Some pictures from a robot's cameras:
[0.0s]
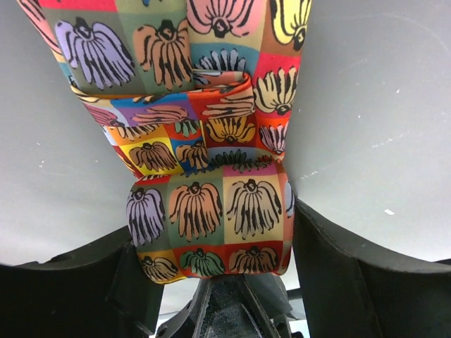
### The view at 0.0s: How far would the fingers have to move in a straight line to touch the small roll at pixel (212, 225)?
~5.8cm

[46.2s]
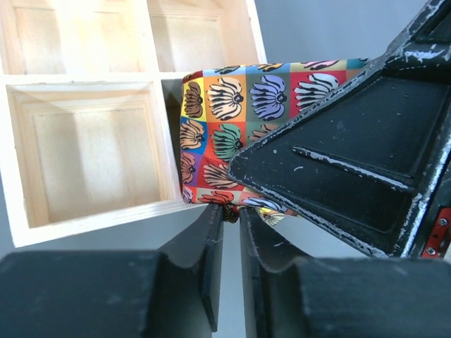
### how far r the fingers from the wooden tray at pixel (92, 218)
~7.1cm

